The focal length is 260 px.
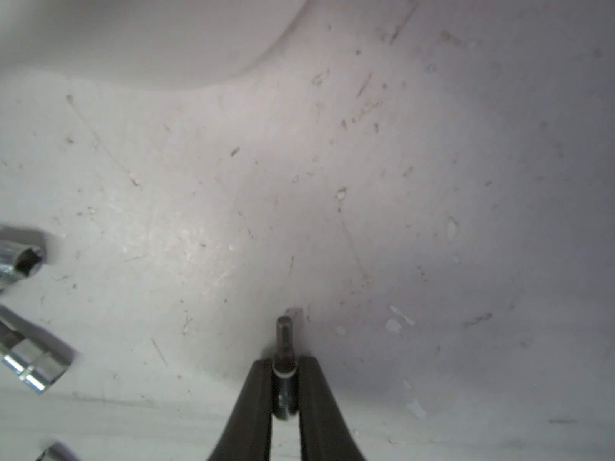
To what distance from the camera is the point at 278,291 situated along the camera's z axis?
90mm

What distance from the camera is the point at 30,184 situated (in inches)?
2.98

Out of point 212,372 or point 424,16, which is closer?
point 424,16

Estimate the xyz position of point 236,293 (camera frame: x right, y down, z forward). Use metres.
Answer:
(-0.025, 0.021, 0.089)

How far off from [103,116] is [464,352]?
14.0cm

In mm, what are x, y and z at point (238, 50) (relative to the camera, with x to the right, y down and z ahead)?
(-18, -44, 65)

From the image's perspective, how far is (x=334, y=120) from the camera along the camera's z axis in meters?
0.075

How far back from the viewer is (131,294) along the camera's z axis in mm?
88

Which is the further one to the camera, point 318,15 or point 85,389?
point 85,389

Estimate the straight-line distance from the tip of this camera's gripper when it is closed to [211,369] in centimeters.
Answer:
2.8

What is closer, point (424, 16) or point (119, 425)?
point (424, 16)

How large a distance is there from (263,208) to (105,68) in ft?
0.193

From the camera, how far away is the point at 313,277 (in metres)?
0.089

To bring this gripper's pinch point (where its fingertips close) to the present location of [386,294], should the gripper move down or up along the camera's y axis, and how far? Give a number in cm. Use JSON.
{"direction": "up", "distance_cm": 2.8}

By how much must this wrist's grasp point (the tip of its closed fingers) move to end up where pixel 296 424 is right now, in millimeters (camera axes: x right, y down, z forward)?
(4, 24, 10)

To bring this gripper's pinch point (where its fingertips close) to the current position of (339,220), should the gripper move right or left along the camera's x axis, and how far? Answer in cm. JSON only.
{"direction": "right", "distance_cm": 1.9}

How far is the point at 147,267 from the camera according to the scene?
0.085 meters

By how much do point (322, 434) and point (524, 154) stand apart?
3.55 inches

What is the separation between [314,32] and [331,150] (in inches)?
1.14

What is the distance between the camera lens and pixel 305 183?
80mm

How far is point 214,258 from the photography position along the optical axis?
85 millimetres

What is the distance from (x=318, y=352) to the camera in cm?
9.7

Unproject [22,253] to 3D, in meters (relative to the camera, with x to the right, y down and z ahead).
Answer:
(-0.093, 0.007, 0.075)

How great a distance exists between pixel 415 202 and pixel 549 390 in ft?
0.281

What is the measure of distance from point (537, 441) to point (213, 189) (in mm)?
151
